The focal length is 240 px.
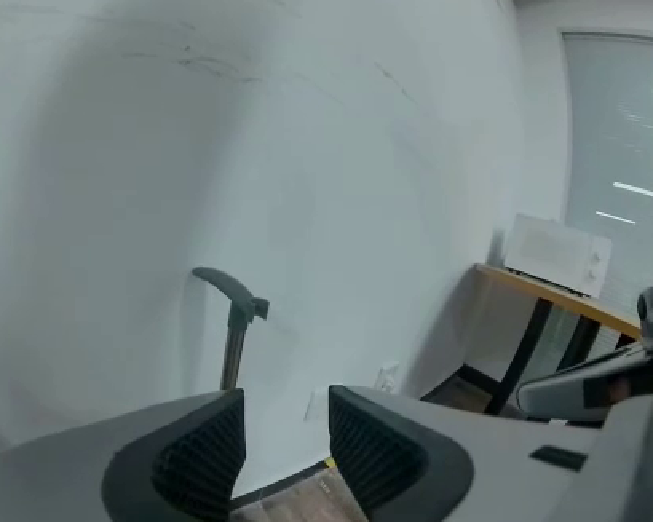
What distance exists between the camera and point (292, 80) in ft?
0.934

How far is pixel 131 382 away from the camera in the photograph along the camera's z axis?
9.11 inches

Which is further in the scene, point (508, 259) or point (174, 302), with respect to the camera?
point (508, 259)

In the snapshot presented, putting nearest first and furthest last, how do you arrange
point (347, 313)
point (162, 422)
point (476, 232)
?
point (162, 422) < point (347, 313) < point (476, 232)

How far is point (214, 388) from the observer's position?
319mm

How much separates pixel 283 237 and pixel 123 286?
21.8cm

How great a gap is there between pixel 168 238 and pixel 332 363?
1.334 ft

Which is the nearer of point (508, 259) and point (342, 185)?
point (342, 185)

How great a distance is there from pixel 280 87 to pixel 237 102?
67 millimetres

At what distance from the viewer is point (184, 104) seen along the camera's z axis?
0.691ft

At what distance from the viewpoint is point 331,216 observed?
388mm

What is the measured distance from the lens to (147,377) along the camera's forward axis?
0.806 ft

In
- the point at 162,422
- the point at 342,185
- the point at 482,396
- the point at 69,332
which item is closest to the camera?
the point at 162,422

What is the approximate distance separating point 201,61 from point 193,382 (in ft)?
1.395

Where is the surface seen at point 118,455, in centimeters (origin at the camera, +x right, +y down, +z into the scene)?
(-5.3, 5.2, 3.7)

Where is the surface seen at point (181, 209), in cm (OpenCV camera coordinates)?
(-16.3, -6.1, 23.9)

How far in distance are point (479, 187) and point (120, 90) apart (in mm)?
996

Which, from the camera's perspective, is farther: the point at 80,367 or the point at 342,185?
the point at 342,185

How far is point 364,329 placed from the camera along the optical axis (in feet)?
1.764

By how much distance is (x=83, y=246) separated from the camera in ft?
0.576

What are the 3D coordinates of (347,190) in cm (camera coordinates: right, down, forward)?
(3.6, -11.7, 39.6)

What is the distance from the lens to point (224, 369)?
0.730 feet

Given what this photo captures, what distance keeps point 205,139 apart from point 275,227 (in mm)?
145
